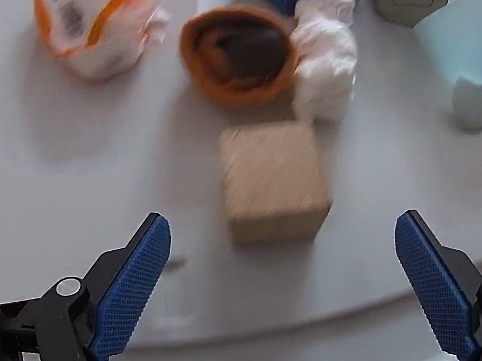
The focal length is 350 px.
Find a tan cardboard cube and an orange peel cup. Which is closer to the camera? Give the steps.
Tan cardboard cube: pixel (274, 189), depth ~ 11.5 cm
Orange peel cup: pixel (240, 62), depth ~ 15.0 cm
Comparison: 11.5 < 15.0
Answer: tan cardboard cube
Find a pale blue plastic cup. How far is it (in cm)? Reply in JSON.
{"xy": [474, 51], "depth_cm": 16.9}
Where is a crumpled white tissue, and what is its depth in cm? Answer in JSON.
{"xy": [327, 51], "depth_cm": 16.5}
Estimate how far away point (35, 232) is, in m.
0.13
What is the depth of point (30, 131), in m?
0.15
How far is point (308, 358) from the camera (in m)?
0.12
